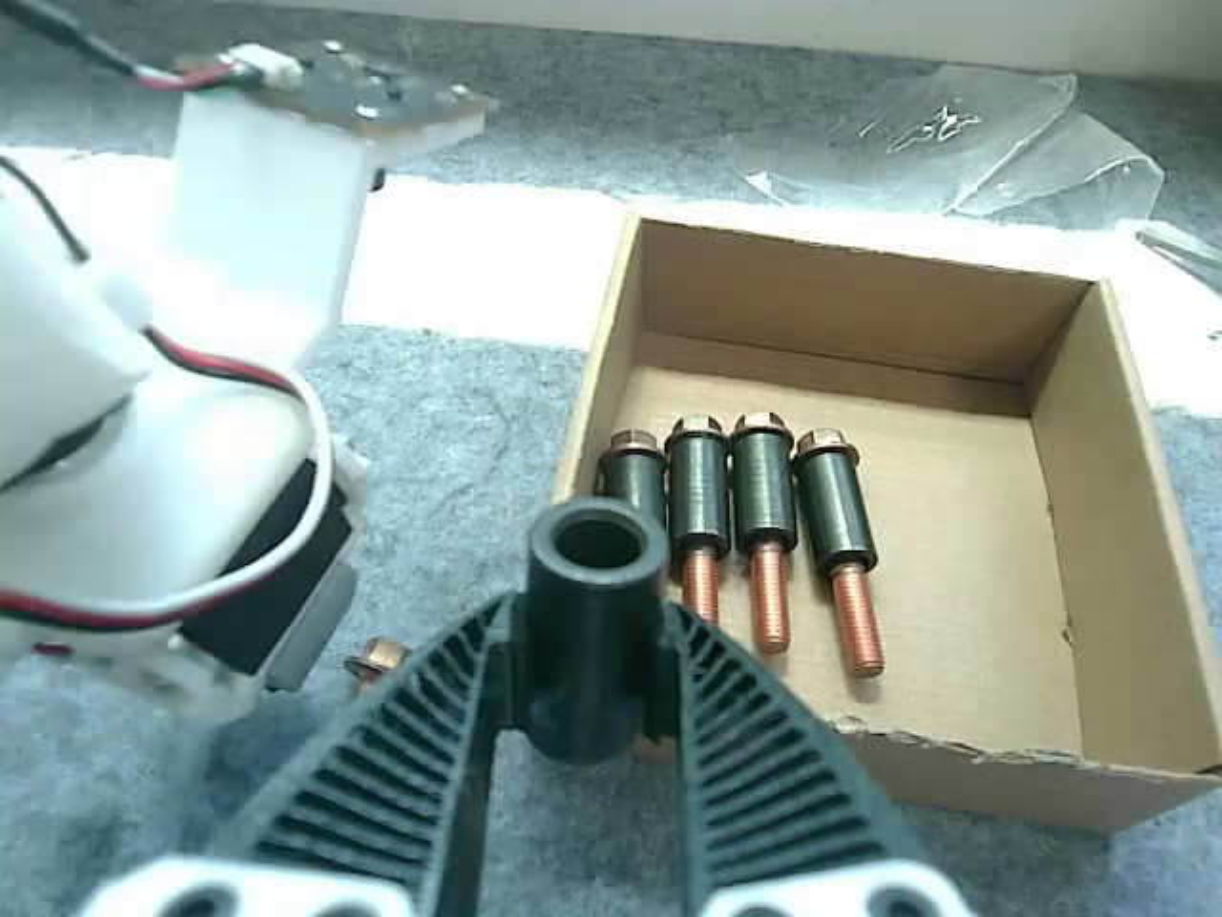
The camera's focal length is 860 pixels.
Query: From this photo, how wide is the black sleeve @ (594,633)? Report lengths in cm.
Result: 1.7 cm
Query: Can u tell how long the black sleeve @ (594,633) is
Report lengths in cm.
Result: 3.8 cm
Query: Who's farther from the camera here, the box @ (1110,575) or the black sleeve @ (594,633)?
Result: The box
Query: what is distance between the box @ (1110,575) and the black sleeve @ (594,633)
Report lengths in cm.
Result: 18.2 cm
